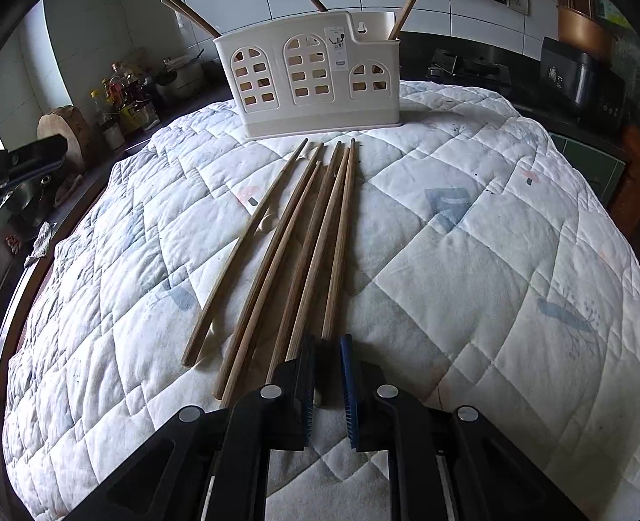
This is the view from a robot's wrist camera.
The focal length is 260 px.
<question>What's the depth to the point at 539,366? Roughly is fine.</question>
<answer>Looks like 9 cm.</answer>
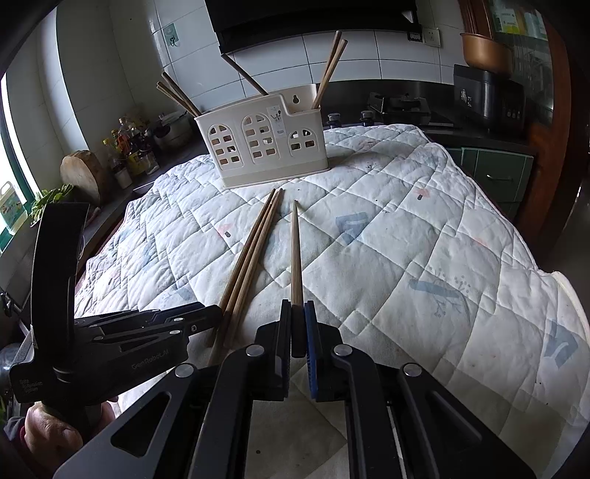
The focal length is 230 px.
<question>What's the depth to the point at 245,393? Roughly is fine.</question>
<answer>Looks like 6 cm.</answer>
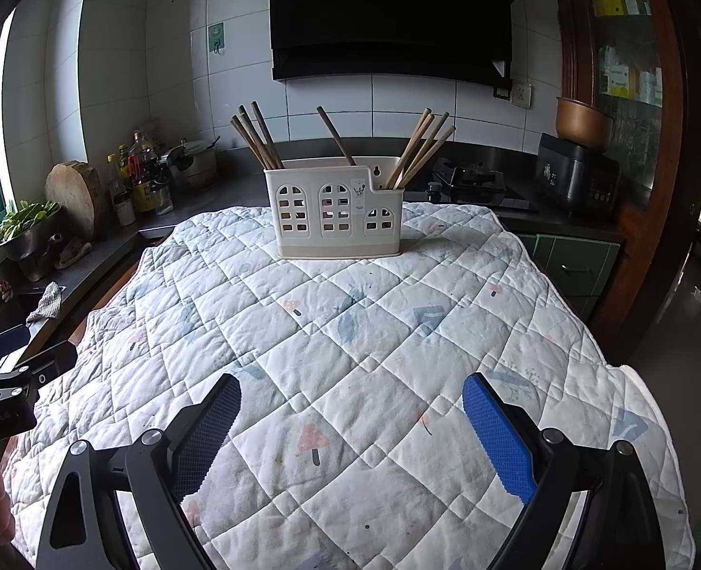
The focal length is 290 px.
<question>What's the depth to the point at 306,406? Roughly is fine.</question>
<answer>Looks like 23 cm.</answer>
